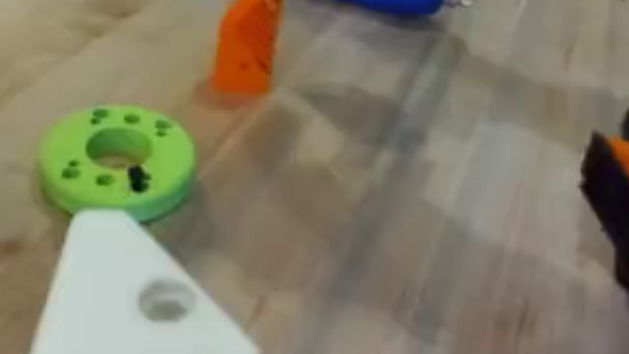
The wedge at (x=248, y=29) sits 46.6 cm from the camera.
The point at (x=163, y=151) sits 40.2 cm from the camera.
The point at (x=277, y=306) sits 36.1 cm from the camera.
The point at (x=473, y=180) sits 47.1 cm from the camera.
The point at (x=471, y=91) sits 55.7 cm from the camera.
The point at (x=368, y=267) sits 39.4 cm from the camera.
